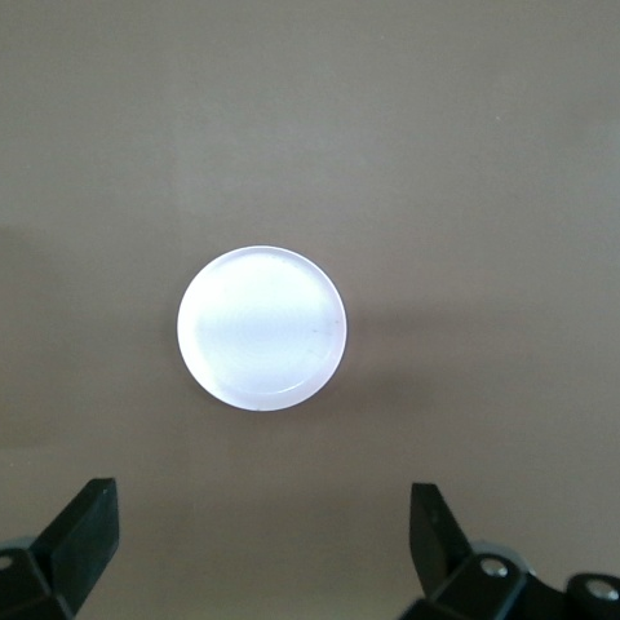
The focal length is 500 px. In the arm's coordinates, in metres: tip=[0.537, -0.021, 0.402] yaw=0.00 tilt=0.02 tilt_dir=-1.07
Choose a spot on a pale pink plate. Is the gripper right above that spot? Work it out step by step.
Pale pink plate: at (261, 328)
Where the gripper would land: (284, 316)
Gap right in the image ≈ -0.026 m
Gap up in the image ≈ -0.013 m
Image right, in the arm's axes = (cos(yaw), sin(yaw)) = (cos(0.00), sin(0.00)) = (1.000, 0.000)
Image up, in the arm's axes = (-sin(yaw), cos(yaw)) = (0.000, 1.000)
Move = gap right × image right + gap up × image up = -0.026 × (1.000, 0.000) + (-0.013) × (0.000, 1.000) = (-0.026, -0.013) m
New position = tip + move = (0.537, -0.021) + (-0.026, -0.013) = (0.511, -0.034) m
Distance to move = √((-0.026)² + (-0.013)²) = 0.029 m
Lined up (within 0.02 m)? 0.029 ≥ 0.02, so no
